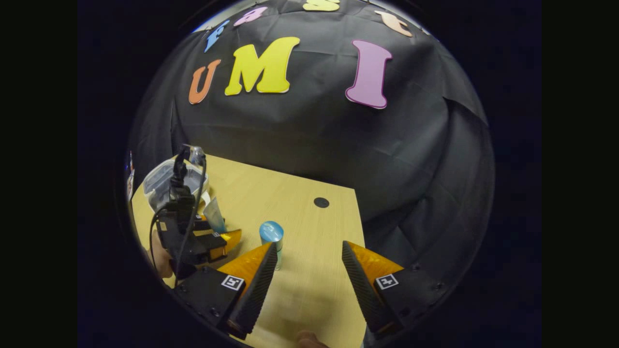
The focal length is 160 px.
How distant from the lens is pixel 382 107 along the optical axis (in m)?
0.478

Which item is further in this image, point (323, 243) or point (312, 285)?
point (323, 243)

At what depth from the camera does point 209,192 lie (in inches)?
18.36

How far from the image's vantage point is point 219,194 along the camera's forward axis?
47.1 centimetres

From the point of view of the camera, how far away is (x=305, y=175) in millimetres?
690

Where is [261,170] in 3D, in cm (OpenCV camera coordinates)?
(-23.1, -3.3, 67.1)

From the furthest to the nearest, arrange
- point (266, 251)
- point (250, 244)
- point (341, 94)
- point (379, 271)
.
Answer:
point (341, 94) > point (250, 244) > point (266, 251) > point (379, 271)

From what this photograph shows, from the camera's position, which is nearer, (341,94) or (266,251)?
(266,251)

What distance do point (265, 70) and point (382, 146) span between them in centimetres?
59.8

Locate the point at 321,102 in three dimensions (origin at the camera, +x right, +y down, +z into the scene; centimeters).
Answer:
(3.5, -30.9, 49.9)

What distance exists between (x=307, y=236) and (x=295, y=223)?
6.2 cm

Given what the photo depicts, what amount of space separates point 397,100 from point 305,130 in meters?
0.405

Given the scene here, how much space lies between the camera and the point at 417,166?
595mm

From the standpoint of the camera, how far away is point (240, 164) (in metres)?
0.688

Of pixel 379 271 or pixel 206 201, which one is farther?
pixel 206 201

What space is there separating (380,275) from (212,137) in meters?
0.873

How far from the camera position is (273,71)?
0.444m

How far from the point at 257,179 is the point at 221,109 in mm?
433

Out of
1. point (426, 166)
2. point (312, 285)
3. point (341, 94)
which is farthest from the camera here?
point (426, 166)

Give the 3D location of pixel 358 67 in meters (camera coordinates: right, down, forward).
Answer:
(0.171, -0.455, 0.398)

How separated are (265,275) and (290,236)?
314mm

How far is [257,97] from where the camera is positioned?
0.514 meters

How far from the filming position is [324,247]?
0.371 metres
